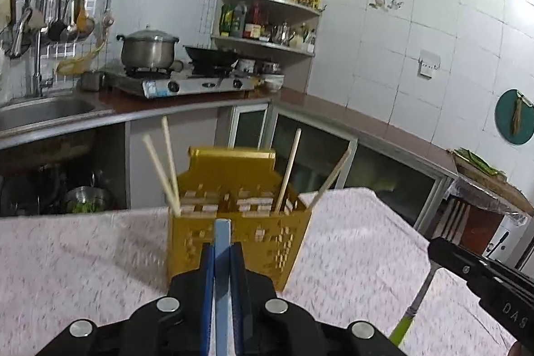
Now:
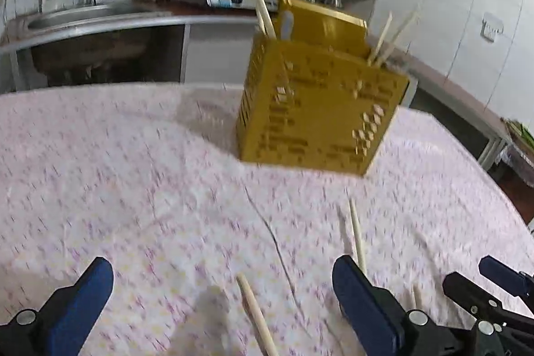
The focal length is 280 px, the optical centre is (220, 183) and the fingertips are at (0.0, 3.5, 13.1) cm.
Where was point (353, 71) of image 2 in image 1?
[254, 224]
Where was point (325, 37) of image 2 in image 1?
[233, 180]
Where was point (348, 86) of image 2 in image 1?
[251, 236]
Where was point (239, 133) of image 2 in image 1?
[168, 269]
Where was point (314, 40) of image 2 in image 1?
[223, 185]
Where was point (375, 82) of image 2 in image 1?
[277, 226]
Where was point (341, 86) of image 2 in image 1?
[245, 236]
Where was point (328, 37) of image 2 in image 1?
[236, 180]
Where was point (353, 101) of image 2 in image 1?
[258, 244]
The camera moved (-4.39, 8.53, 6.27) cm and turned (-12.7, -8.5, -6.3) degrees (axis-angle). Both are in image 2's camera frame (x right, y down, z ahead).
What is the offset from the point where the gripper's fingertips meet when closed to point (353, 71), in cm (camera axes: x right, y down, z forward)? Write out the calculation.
In image 1: (254, 224)
Lens distortion: too large to triangulate
Depth ≈ 21.6 cm
Right of the camera ≈ 11.8 cm
Down from the camera ≈ -10.0 cm
From the fingertips = (right, down, depth) - fingertips = (11.8, -10.0, 21.6) - (0.0, 3.5, 13.1) = (11.8, -13.5, 8.5) cm
Would closing now pinch that exact spot? no
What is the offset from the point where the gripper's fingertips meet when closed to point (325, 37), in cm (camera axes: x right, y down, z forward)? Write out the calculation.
In image 1: (233, 180)
Lens distortion: too large to triangulate
Depth ≈ 26.3 cm
Right of the camera ≈ 11.5 cm
Down from the camera ≈ -16.0 cm
From the fingertips = (right, down, depth) - fingertips = (11.5, -16.0, 26.3) - (0.0, 3.5, 13.1) = (11.5, -19.5, 13.2) cm
Would closing now pinch that exact spot? no
